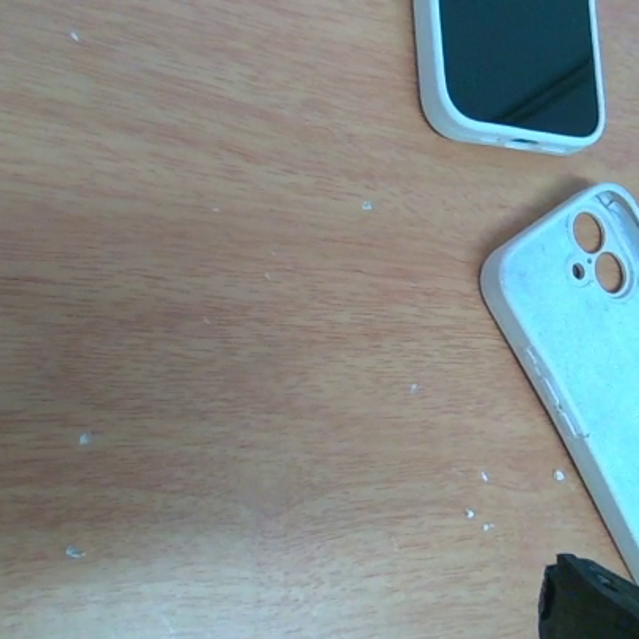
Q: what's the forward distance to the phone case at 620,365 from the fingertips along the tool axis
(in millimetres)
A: approximately 140 millimetres
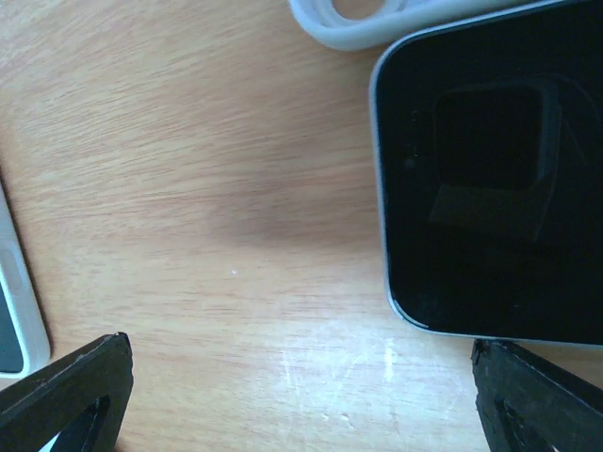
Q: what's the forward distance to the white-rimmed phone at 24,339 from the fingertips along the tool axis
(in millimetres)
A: approximately 59 millimetres
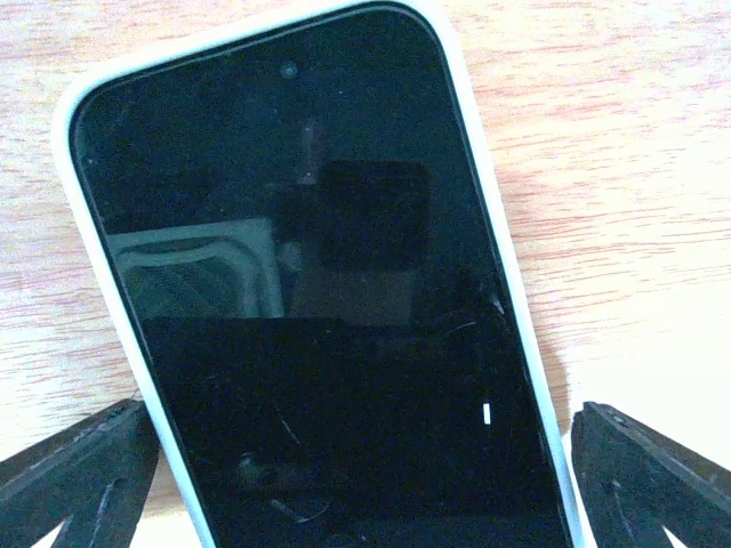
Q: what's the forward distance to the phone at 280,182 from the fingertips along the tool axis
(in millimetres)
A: approximately 9 millimetres
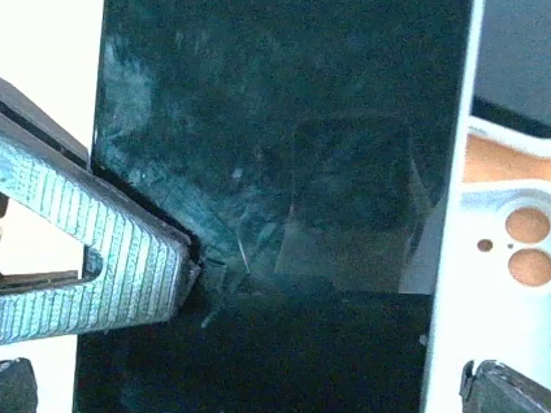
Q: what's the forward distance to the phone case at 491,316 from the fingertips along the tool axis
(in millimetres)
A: approximately 92 millimetres
